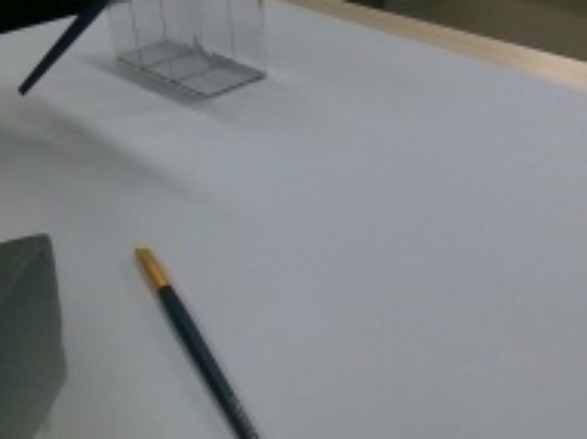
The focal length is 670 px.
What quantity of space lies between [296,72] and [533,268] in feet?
0.881

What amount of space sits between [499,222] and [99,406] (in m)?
0.203

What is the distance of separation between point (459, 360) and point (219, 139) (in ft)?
0.737

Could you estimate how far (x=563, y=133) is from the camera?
402 millimetres

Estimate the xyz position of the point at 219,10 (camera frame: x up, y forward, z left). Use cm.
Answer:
(14.2, 45.4, 5.0)

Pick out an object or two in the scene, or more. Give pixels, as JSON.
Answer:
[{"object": "clear plastic box", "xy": [192, 10]}]

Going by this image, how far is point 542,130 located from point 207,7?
0.762ft

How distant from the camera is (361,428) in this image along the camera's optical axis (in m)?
0.231

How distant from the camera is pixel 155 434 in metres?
0.236

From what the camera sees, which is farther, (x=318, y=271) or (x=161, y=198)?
(x=161, y=198)

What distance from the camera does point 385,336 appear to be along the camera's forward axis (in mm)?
267

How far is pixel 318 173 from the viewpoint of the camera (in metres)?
0.379

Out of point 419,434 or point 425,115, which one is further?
point 425,115

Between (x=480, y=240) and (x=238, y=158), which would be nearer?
(x=480, y=240)

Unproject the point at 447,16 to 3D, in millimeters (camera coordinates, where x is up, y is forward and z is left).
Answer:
(536, 1743, -407)

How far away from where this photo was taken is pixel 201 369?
0.846ft

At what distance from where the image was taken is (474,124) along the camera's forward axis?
0.419 m

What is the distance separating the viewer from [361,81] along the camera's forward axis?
1.586ft
